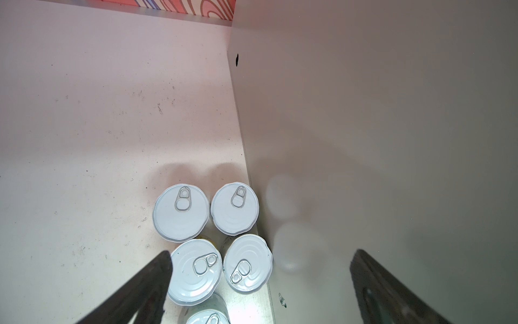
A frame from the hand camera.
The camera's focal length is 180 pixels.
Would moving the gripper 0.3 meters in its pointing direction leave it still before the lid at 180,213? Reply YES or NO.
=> NO
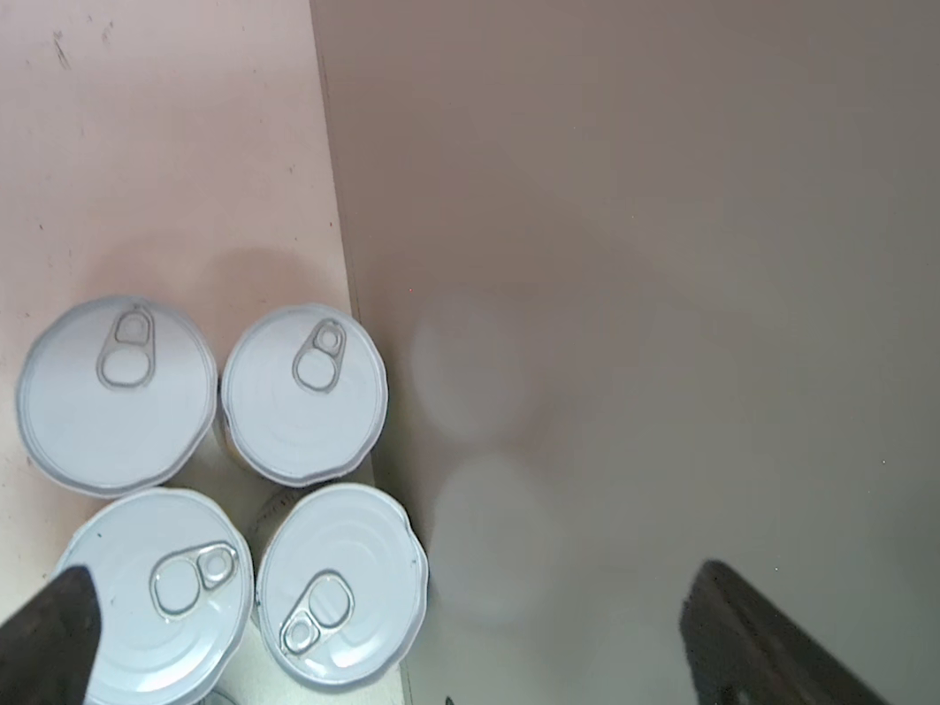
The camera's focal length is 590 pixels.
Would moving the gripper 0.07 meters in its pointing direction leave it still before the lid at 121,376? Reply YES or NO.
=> YES
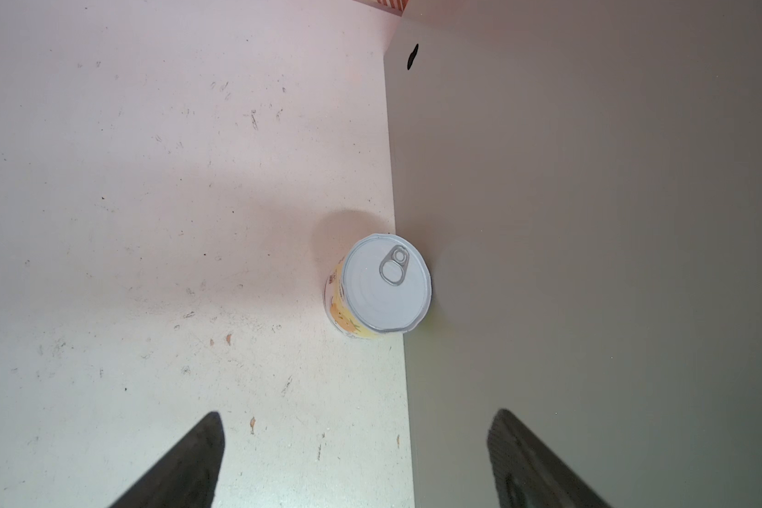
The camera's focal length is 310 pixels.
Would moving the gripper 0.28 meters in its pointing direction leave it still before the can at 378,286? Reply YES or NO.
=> NO
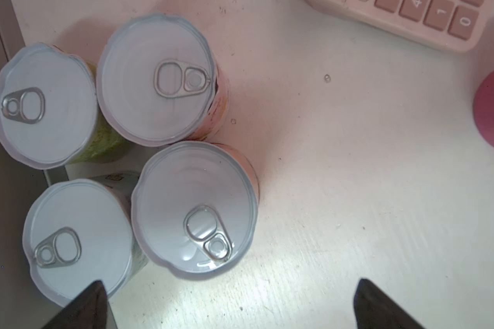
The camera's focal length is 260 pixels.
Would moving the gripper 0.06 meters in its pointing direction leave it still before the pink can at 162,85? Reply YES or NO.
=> YES
